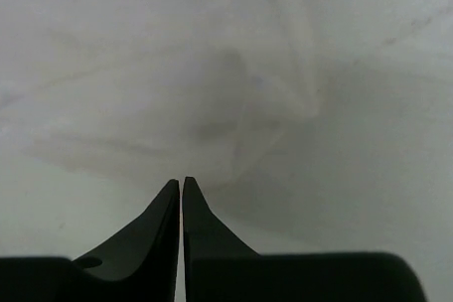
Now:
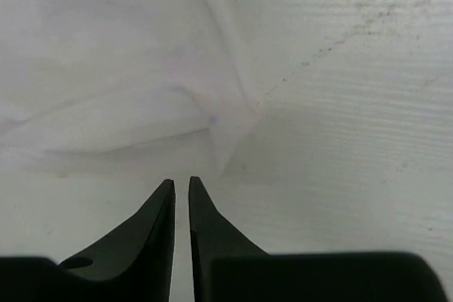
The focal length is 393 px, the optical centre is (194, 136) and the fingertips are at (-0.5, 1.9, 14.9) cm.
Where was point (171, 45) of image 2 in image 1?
[207, 7]
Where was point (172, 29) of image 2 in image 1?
out of view
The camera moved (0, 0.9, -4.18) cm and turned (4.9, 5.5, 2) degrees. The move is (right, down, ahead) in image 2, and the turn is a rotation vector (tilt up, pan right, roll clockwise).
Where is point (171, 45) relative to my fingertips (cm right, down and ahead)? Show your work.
Same point in image 1: (207, 7)
Lens distortion: small
With the camera's turn undone = (207, 7) rotated by (-4.9, -5.5, -2) degrees = (166, 43)
Parallax in x = 166 - 171 = -5 px, too small to triangulate
Estimated depth: about 19.6 cm
Right of the camera = (x - centre x) * depth / focal length = (171 - 194) * 19.6 / 393 = -1.1 cm
Down from the camera = (y - centre y) * depth / focal length = (45 - 136) * 19.6 / 393 = -4.5 cm
Offset = (right, down, depth) - fingertips = (-1.1, -4.5, 19.6) - (-0.5, 1.9, 14.9) = (-0.6, -6.4, 4.7) cm
Would closing now pinch that exact spot? no
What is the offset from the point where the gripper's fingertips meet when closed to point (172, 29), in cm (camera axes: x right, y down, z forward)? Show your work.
Same point in image 1: out of view, so can't triangulate
Estimated depth: about 19.5 cm
Right of the camera = (x - centre x) * depth / focal length = (172 - 194) * 19.5 / 393 = -1.1 cm
Down from the camera = (y - centre y) * depth / focal length = (29 - 136) * 19.5 / 393 = -5.3 cm
Offset = (right, down, depth) - fingertips = (-1.1, -5.3, 19.5) - (-0.5, 1.9, 14.9) = (-0.6, -7.2, 4.6) cm
Would closing now pinch that exact spot? no
